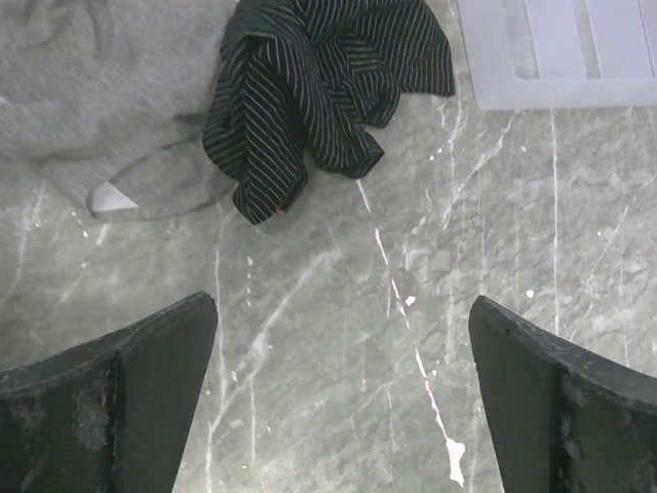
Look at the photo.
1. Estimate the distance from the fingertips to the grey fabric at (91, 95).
approx 263 mm
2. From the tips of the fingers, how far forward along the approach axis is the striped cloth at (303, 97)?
163 mm in the pointing direction.
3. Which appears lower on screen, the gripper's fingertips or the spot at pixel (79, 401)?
In the picture, the spot at pixel (79, 401) appears lower than the gripper's fingertips.
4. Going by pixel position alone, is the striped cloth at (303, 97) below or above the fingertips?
In the image, the striped cloth at (303, 97) is above the fingertips.
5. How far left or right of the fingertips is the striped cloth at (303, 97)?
Best guess: 29 mm to the left.
